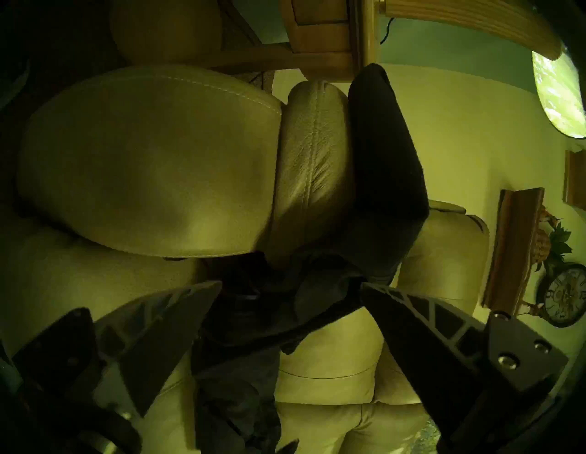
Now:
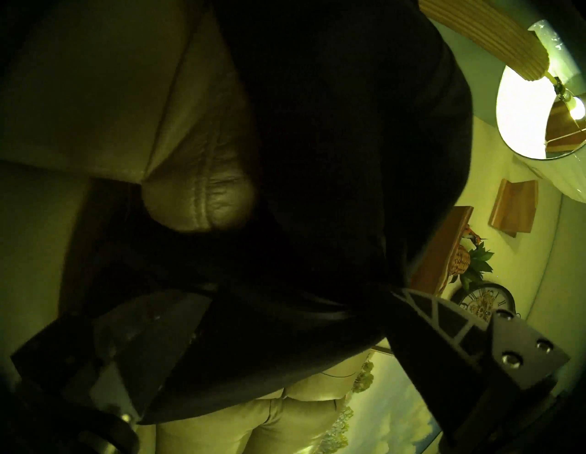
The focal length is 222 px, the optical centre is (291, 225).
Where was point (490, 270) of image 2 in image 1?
[570, 251]
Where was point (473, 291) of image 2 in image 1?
[558, 276]
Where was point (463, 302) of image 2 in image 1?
[550, 289]
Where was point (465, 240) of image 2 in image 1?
[543, 224]
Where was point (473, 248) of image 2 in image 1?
[552, 231]
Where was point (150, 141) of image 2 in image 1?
[267, 229]
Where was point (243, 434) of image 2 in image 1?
[337, 437]
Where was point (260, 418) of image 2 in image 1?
[352, 422]
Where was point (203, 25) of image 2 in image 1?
[283, 156]
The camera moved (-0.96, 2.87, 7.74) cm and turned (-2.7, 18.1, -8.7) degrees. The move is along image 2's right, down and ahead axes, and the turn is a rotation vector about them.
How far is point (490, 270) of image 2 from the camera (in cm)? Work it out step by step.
Match in image 1: (570, 251)
Lens distortion: too large to triangulate
Estimated depth ≈ 102.7 cm
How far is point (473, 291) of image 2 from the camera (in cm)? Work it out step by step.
Match in image 1: (558, 276)
Lens distortion: too large to triangulate
Estimated depth ≈ 114.4 cm
